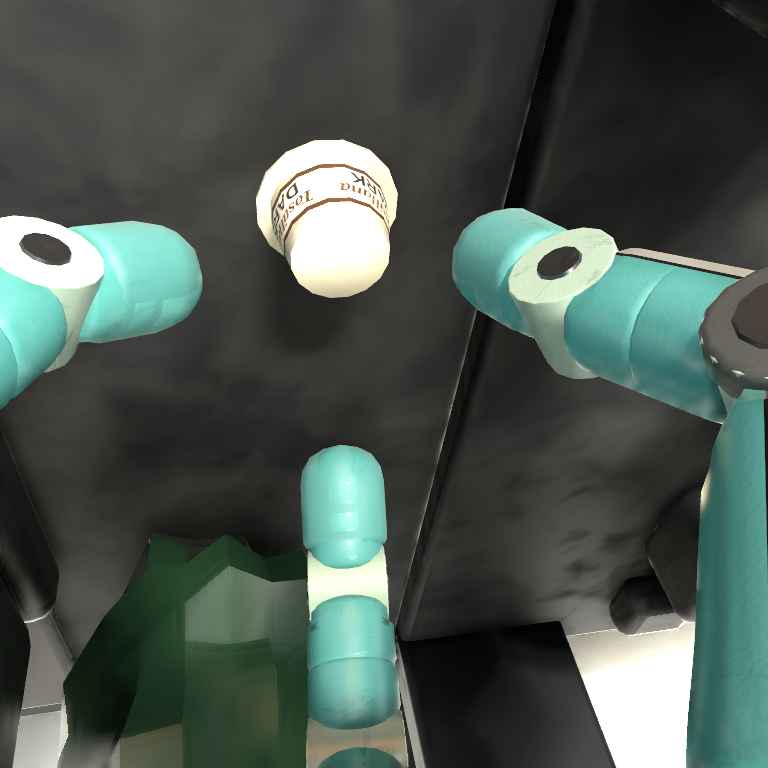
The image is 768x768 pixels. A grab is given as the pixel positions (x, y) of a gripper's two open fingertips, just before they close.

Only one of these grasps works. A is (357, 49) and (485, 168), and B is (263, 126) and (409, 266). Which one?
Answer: B

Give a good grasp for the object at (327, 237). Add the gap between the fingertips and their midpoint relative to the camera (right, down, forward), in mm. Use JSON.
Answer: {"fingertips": [[233, 238], [423, 190]], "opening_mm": 49, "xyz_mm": [-14, -43, 178]}

